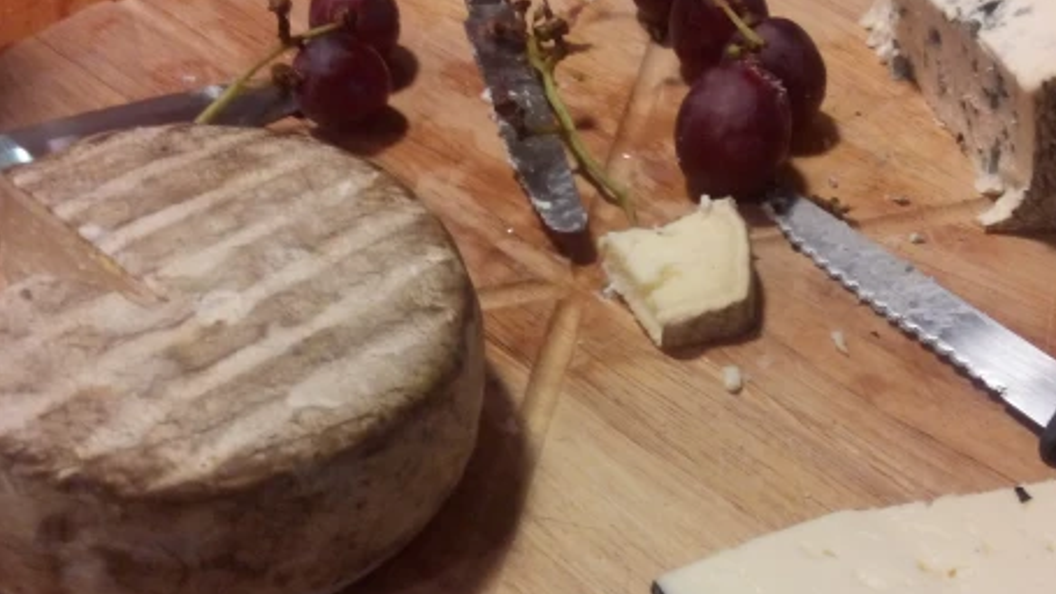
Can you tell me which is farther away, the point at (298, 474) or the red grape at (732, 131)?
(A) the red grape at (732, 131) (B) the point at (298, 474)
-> A
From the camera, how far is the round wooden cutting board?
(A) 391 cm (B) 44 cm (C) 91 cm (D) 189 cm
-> B
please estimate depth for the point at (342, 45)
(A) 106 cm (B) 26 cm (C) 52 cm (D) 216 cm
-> C
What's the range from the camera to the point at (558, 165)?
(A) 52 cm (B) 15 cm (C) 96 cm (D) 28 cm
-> A
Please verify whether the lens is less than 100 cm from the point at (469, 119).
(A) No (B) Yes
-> B
